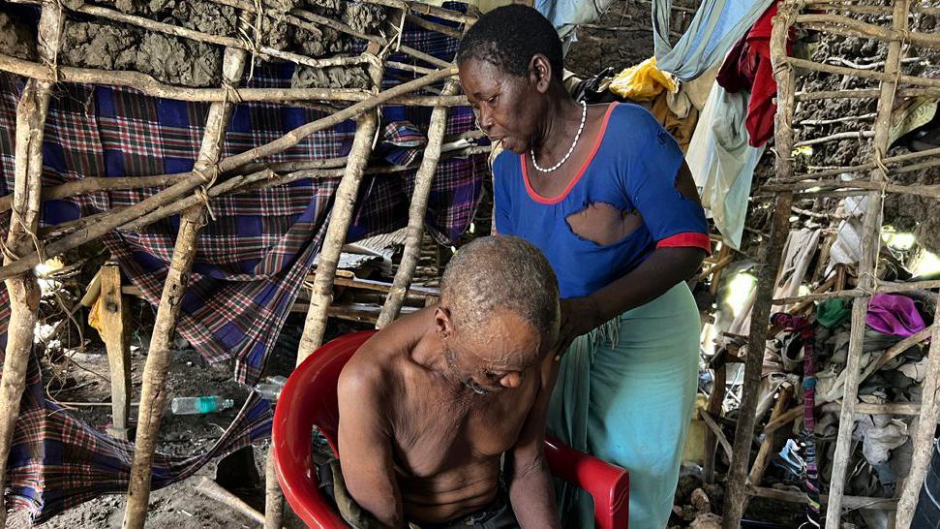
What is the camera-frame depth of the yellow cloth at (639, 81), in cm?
364.9
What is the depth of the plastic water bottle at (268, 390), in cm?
268.6
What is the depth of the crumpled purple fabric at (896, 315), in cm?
310.0
